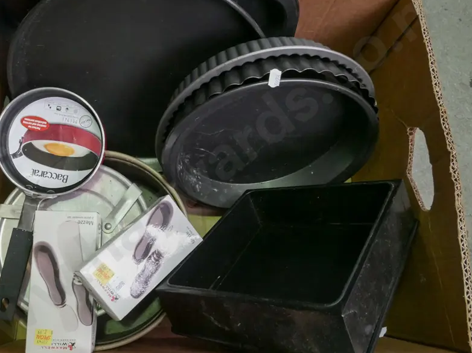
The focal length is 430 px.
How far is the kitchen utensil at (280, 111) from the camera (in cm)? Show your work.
Edge pixels: (157, 127), (378, 127)
Real size: about 27.7 cm
Size in the image = 378 - 157 = 221 px
Distance = focal length * real size / size in the image = 430 * 27.7 / 221 = 53.9 cm
